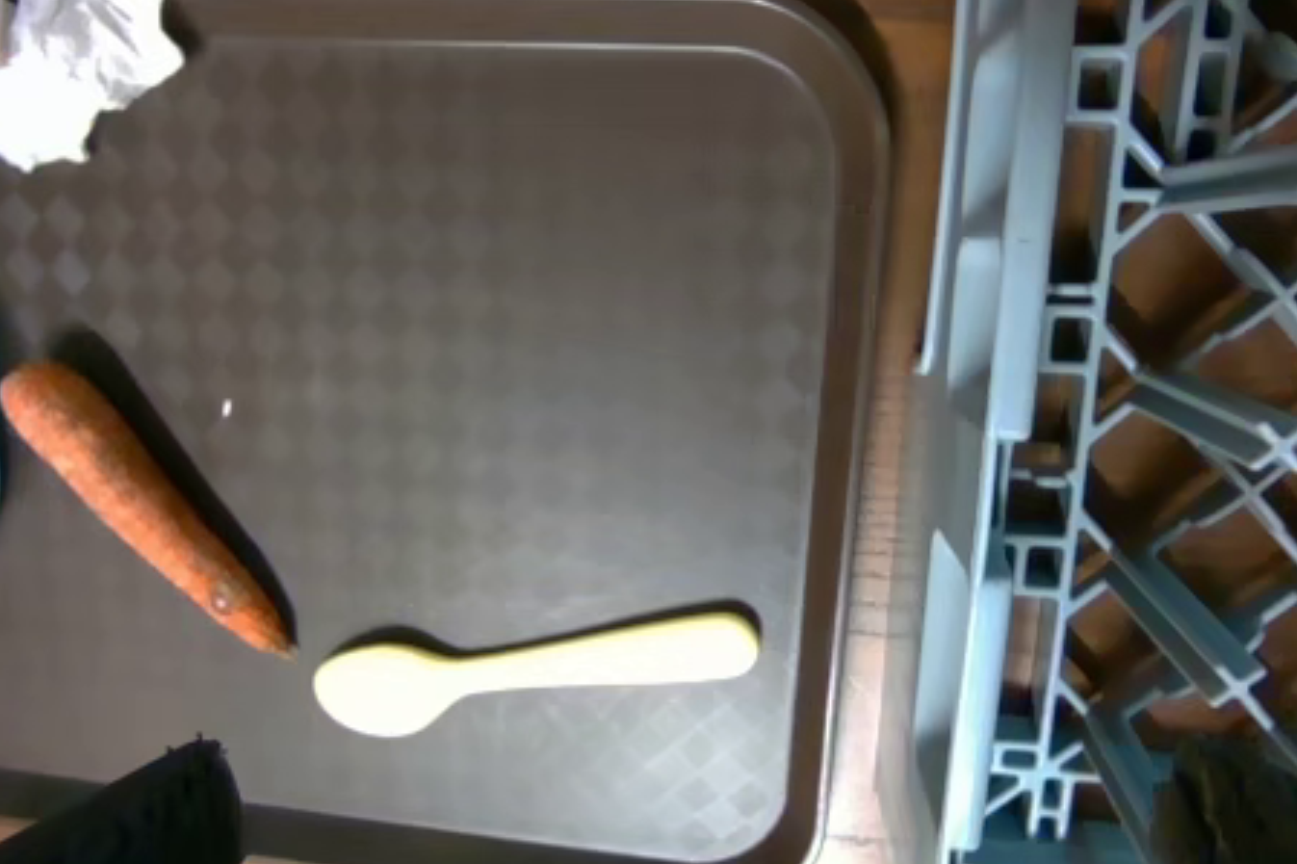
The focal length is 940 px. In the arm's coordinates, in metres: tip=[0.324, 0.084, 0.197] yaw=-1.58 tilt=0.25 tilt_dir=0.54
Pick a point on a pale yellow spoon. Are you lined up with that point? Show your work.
Pale yellow spoon: pixel (385, 686)
Where the gripper would land: (773, 451)
Offset right in the picture ≈ -0.132 m
Offset up in the picture ≈ -0.087 m
Picture right, in the arm's axes = (cos(yaw), sin(yaw)) = (cos(-1.58), sin(-1.58)) = (-0.009, -1.000)
Picture up, in the arm's axes = (-sin(yaw), cos(yaw)) = (1.000, -0.009)
Move = offset right × picture right + offset up × picture up = -0.132 × (-0.009, -1.000) + (-0.087) × (1.000, -0.009) = (-0.086, 0.133) m
Goal = tip + move = (0.324, 0.084) + (-0.086, 0.133) = (0.238, 0.217) m
Distance to move = √((-0.086)² + 0.133²) = 0.158 m
Lined up (within 0.02 m)? 0.158 ≥ 0.02, so no
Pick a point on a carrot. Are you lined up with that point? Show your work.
Carrot: pixel (70, 426)
Where the gripper would land: (773, 451)
Offset right in the picture ≈ -0.225 m
Offset up in the picture ≈ 0.005 m
Picture right, in the arm's axes = (cos(yaw), sin(yaw)) = (cos(-1.58), sin(-1.58)) = (-0.009, -1.000)
Picture up, in the arm's axes = (-sin(yaw), cos(yaw)) = (1.000, -0.009)
Move = offset right × picture right + offset up × picture up = -0.225 × (-0.009, -1.000) + 0.005 × (1.000, -0.009) = (0.007, 0.225) m
Goal = tip + move = (0.324, 0.084) + (0.007, 0.225) = (0.331, 0.309) m
Distance to move = √(0.007² + 0.225²) = 0.225 m
Lined up (within 0.02 m)? 0.225 ≥ 0.02, so no
